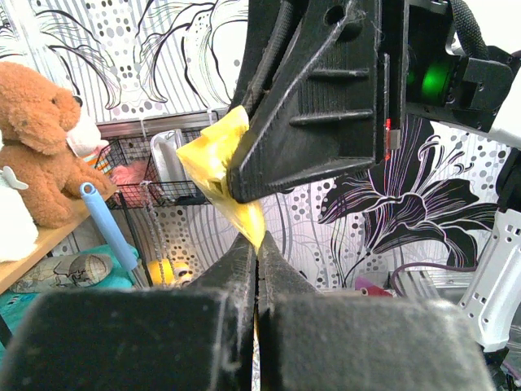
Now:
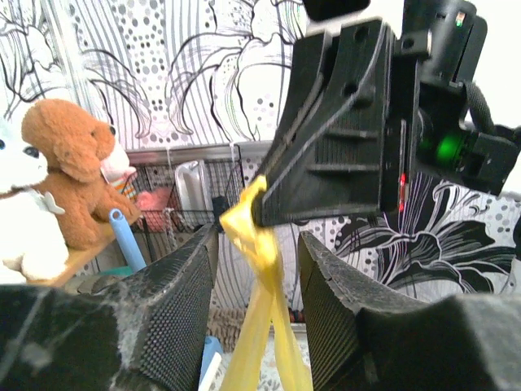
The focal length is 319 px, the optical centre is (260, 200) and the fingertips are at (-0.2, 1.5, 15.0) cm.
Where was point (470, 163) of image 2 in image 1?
[461, 93]
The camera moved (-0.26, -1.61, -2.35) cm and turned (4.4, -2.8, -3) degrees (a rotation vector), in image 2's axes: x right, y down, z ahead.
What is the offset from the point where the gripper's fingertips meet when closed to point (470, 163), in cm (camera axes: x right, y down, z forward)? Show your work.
Same point in image 1: (461, 93)
Lens distortion: small
With the camera's turn undone = (461, 93) rotated by (-4.4, 2.8, 3) degrees = (484, 128)
Parallax in y = 128 − 163 = -35 px
Pixels from centre = 128 − 200 = -72 px
Depth = (focal length × move down − pixels from centre × move ahead) / parallax = (319 × (-1.61) − (-72) × (-2.35)) / (-35) = (-513.59 − 169.2) / (-35) = -682.79 / (-35) = 19.5 cm
Right of the camera ≈ 13.1 cm
Down from the camera ≈ -2.3 cm
Offset = (right, down, depth) − fingertips = (13.1, -2.3, 19.5) − (-0.2, 1.5, 15.0) = (13.3, -3.8, 4.5) cm
Between the fingers? no
